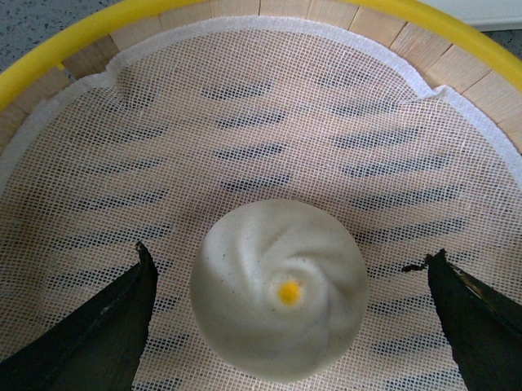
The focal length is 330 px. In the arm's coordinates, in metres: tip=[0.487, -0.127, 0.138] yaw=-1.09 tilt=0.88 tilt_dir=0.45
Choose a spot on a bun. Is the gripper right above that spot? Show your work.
Bun: at (279, 288)
Going straight down, the gripper lands at: (289, 268)
Gap right in the image ≈ -0.004 m
Gap up in the image ≈ -0.008 m
Image right, in the arm's axes = (cos(yaw), sin(yaw)) = (cos(-1.09), sin(-1.09)) = (0.462, -0.887)
Image up, in the arm's axes = (-sin(yaw), cos(yaw)) = (0.887, 0.462)
Move = gap right · image right + gap up · image up = -0.004 · (0.462, -0.887) + (-0.008) · (0.887, 0.462) = (-0.009, 0.000) m
Goal = tip + move = (0.487, -0.127) + (-0.009, 0.000) = (0.478, -0.127) m
Length of the move = √((-0.009)² + 0.000²) = 0.009 m
Lined up (within 0.02 m)? 0.009 < 0.02, so yes
